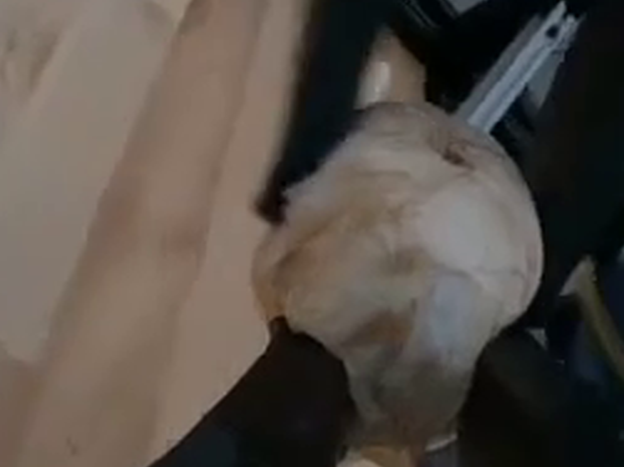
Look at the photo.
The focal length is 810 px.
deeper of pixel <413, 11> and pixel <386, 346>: Pixel <413, 11>.
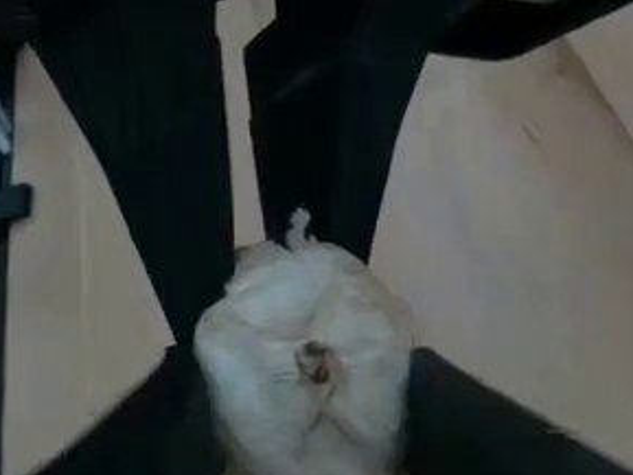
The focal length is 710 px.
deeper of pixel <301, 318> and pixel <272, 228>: Pixel <272, 228>.
